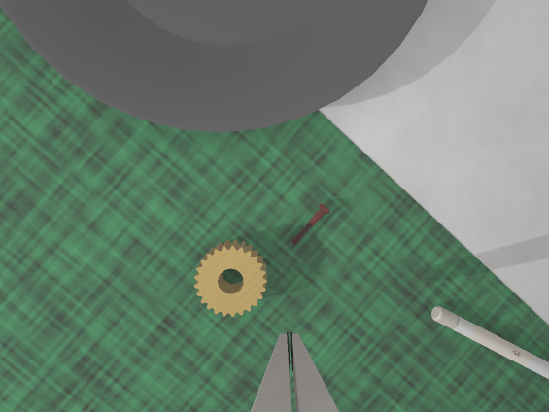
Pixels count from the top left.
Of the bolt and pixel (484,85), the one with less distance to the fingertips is the bolt.
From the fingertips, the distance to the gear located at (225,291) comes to 4.4 cm.
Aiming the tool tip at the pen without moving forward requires 13.2 cm to the right and 2.4 cm down.
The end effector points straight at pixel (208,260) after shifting 4.2 cm to the left and 3.3 cm up.
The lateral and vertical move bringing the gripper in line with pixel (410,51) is 7.2 cm to the right and 15.1 cm up.
